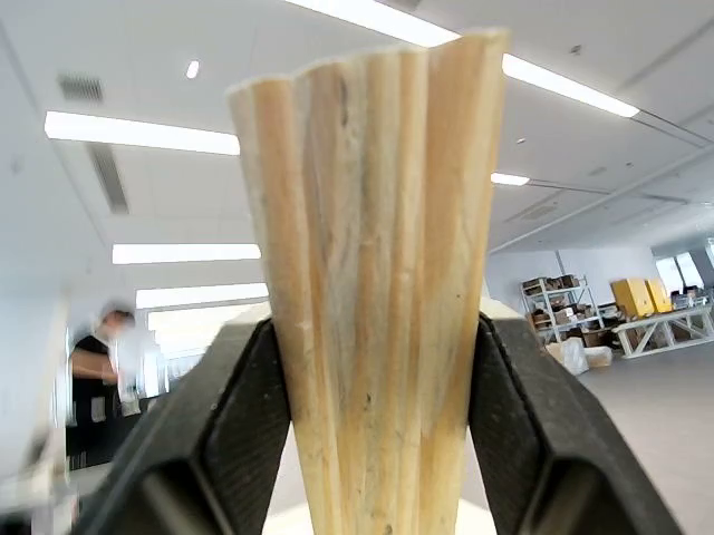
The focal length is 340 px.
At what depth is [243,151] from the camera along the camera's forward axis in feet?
0.224

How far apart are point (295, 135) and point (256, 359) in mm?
45

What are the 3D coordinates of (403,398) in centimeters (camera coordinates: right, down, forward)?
(0.8, 2.6, 7.7)

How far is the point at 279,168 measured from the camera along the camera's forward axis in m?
0.067

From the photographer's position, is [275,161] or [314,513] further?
[314,513]

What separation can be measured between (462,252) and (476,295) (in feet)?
0.034

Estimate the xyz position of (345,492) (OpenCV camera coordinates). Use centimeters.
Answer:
(-0.6, 5.4, 8.7)

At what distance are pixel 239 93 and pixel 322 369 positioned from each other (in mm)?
60

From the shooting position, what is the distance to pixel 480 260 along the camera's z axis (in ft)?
0.226

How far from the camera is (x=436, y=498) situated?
8.7 centimetres

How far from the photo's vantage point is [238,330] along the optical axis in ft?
0.244

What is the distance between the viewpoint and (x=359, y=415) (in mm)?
79

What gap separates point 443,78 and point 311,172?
2.9cm

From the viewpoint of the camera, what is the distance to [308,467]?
87mm

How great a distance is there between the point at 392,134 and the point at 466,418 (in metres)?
0.065

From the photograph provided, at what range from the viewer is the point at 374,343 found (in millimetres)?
73

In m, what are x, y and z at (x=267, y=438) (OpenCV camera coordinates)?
(-0.021, 0.032, 0.071)

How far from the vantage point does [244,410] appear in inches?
2.42

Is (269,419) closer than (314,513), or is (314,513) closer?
(269,419)

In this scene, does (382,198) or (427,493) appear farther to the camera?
(427,493)

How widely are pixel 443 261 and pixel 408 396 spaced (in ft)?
0.104
